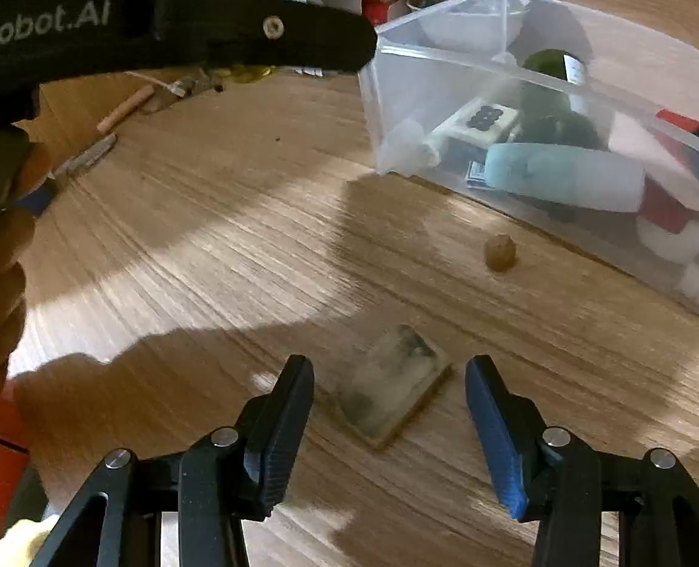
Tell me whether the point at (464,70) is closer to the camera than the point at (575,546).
no
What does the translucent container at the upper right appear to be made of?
The container appears to be made of clear plastic.
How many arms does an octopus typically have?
An octopus typically has eight arms.
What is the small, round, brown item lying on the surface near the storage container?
A small brown ball-like object
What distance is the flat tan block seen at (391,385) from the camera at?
11.9cm
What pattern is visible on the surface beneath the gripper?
The surface displays a streaked wood-grain pattern.
